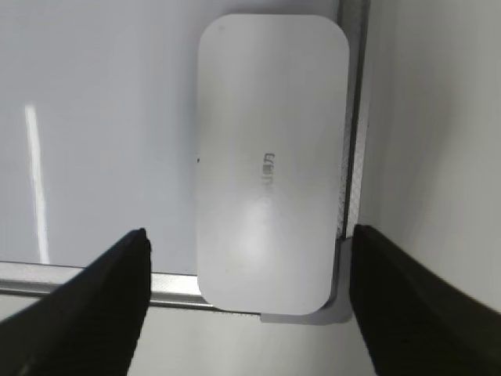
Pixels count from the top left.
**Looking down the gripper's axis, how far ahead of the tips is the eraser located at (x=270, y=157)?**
5.9 centimeters ahead.

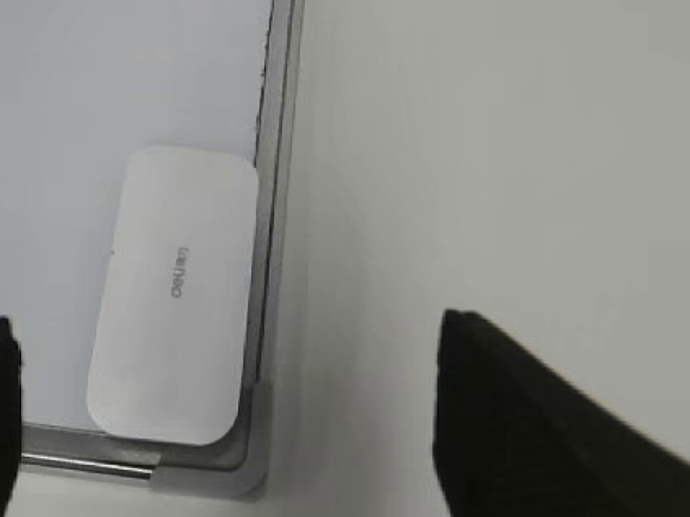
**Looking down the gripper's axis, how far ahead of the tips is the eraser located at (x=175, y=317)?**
18.0 centimeters ahead.

